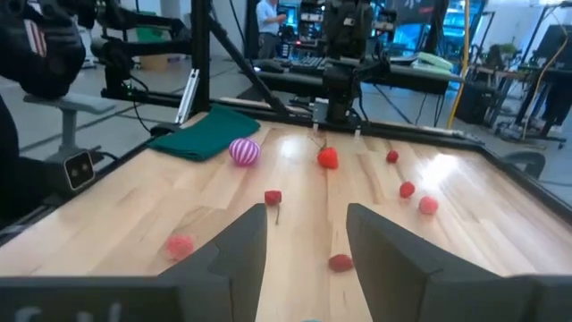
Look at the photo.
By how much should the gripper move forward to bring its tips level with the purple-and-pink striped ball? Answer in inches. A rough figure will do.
15
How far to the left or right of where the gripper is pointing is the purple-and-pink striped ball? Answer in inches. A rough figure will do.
3 left
